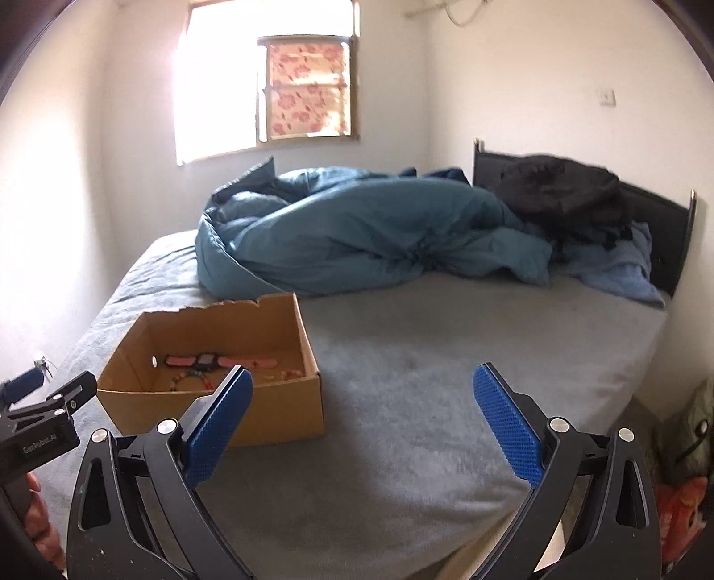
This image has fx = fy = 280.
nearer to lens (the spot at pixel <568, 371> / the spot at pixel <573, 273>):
the spot at pixel <568, 371>
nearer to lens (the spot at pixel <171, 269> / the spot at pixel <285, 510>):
the spot at pixel <285, 510>
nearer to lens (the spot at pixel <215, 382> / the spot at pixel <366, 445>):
the spot at pixel <366, 445>
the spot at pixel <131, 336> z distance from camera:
30.8 cm
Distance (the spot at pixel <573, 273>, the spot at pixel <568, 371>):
56.4 cm
